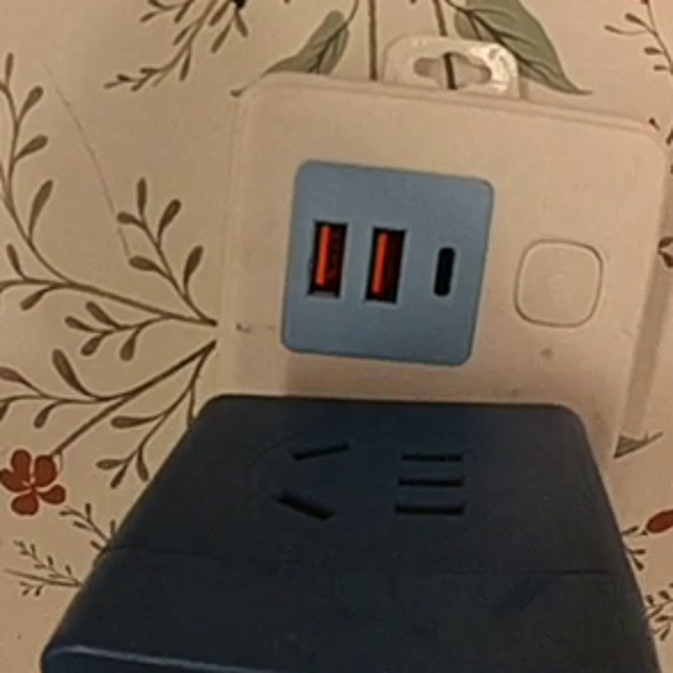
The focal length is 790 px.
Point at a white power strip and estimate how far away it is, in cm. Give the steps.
Pixel: (575, 178)
Edge pixels: (231, 217), (646, 295)
Span in pixels = sqrt((646 - 231)**2 + (295 - 217)**2) = 422 px
Physical span ~ 7.6 cm
Distance = focal length * physical span / span in pixels = 790 * 7.6 / 422 = 14.2 cm
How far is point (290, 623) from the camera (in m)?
0.07
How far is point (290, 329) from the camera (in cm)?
13.7
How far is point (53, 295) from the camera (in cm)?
16.7
